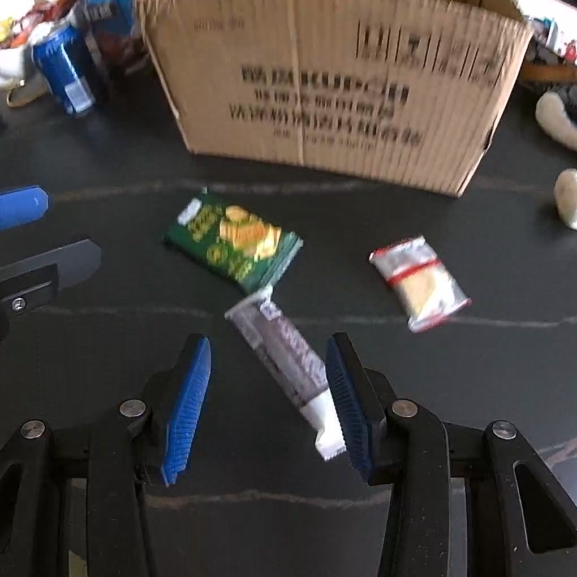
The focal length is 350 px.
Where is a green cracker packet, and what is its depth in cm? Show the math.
Location: (226, 237)
Endpoints: (213, 271), (250, 213)
Apparent size = √((250 - 213)² + (271 - 213)²) = 69 px
True size ≈ 4.8 cm
Depth = focal length · true size / apparent size = 350 · 4.8 / 69 = 24.3 cm
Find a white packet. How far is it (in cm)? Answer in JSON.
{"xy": [427, 291], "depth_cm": 20.2}
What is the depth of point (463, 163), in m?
0.211
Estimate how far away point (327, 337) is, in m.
0.205
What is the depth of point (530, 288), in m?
0.201
